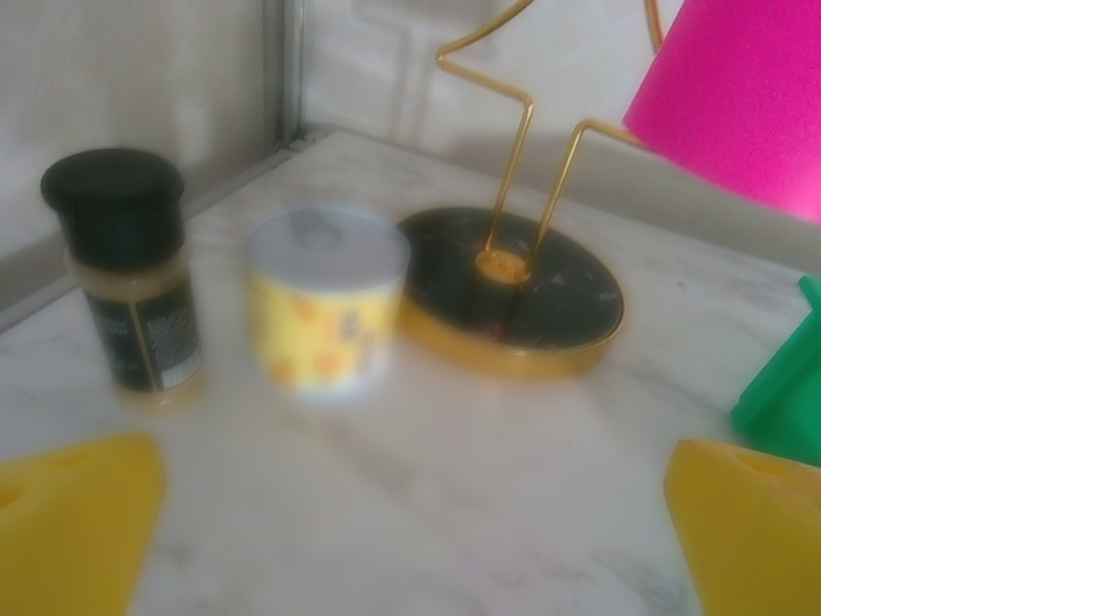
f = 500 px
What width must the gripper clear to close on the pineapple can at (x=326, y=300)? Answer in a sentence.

The pineapple can at (x=326, y=300) has a width of 6.7 cm.

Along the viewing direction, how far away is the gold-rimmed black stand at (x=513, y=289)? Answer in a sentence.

The gold-rimmed black stand at (x=513, y=289) is at a depth of 29.6 cm.

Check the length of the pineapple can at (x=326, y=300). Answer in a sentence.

In the real world, the longest dimension of the pineapple can at (x=326, y=300) is about 9.5 cm.

